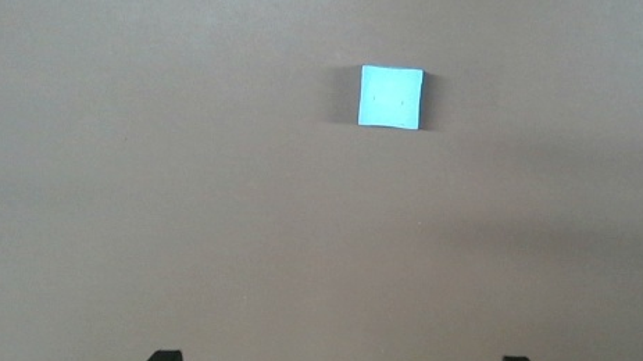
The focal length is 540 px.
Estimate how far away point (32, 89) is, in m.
0.609
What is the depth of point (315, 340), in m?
0.668
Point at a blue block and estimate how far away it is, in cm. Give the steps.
Location: (389, 88)
Opposite edges: (359, 95), (419, 99)
Size in pixels = sqrt((419 - 359)**2 + (99 - 95)**2) = 60 px
True size ~ 6.0 cm
Distance from the camera = focal length * true size / size in pixels = 540 * 6.0 / 60 = 54.0 cm
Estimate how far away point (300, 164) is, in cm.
61.8
